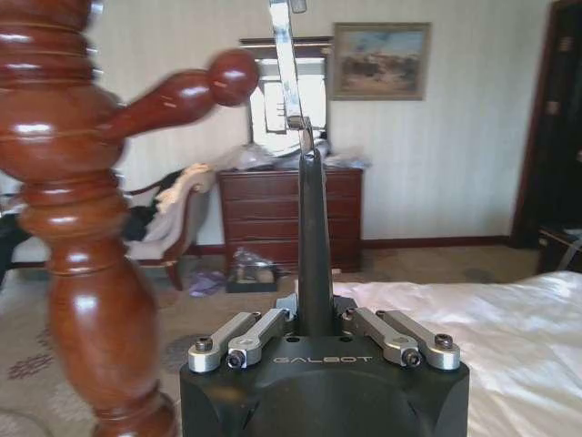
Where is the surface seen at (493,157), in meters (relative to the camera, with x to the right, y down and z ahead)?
(1.876, -0.611, 3.334)

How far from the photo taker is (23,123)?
0.213m

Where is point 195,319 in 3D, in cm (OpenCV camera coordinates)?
(-67.5, 66.0, 246.1)

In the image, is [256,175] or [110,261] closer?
[110,261]

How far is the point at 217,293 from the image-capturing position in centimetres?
279.4

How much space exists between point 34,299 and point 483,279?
3.572m

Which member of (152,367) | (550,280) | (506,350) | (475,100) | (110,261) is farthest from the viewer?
(475,100)

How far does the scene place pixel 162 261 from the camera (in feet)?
9.080

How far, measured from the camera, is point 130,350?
0.282 metres

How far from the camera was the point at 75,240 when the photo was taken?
0.820 ft

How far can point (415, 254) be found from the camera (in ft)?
11.245

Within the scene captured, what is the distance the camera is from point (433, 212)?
11.450 ft

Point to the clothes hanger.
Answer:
(314, 237)

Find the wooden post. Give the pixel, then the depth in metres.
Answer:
(77, 228), 0.244 metres

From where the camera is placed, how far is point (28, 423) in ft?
5.445

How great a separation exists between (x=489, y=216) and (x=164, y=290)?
121.92 inches

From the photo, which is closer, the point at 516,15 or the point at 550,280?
the point at 550,280

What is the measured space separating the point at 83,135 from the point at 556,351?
1396 mm

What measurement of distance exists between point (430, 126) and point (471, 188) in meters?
0.737
